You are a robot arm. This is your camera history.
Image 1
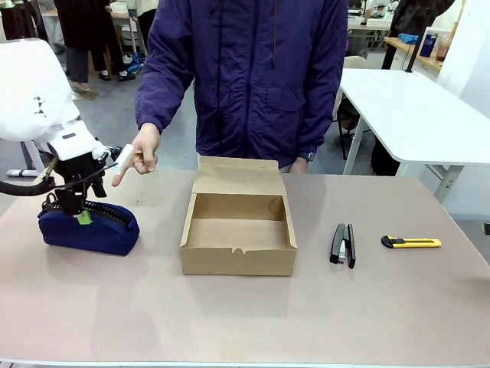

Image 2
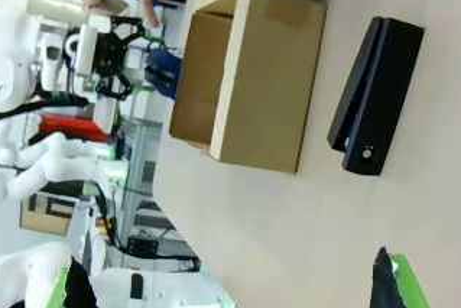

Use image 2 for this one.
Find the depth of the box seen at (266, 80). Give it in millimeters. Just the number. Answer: 523
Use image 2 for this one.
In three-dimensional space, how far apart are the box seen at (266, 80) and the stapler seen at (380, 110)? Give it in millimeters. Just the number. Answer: 156
